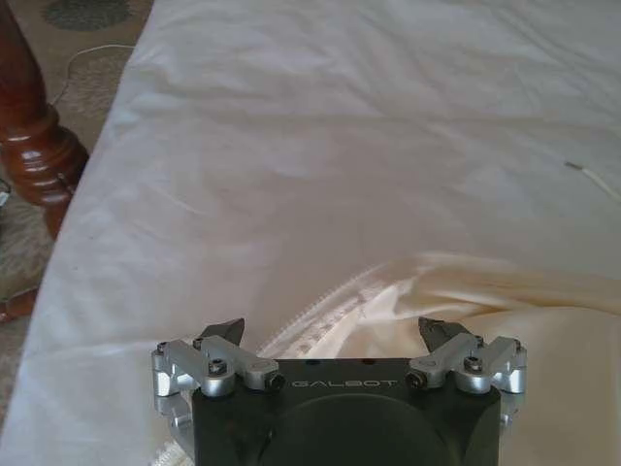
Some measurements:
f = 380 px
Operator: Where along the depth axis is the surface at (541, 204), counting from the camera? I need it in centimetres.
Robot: roughly 32.3 centimetres
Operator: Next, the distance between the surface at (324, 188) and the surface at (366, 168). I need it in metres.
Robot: roughly 0.046 metres
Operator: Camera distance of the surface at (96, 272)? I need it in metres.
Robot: roughly 0.242 metres
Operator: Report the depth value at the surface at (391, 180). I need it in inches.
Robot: roughly 12.5 inches
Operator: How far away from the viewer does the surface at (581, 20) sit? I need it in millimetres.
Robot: roughly 542 millimetres
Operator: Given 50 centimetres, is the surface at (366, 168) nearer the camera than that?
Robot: yes
